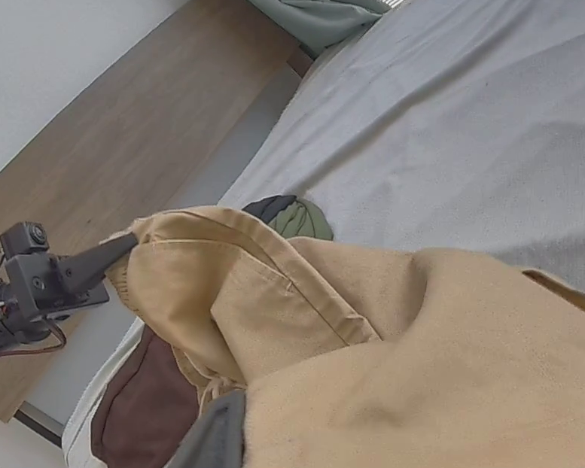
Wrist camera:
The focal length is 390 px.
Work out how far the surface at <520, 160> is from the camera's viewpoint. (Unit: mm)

336 mm

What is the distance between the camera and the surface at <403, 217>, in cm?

42.1 cm

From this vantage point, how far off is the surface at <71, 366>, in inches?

32.7 in

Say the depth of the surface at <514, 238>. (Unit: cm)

29.3 cm

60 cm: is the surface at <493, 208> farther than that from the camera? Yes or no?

no

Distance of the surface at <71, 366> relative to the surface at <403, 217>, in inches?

32.9 in

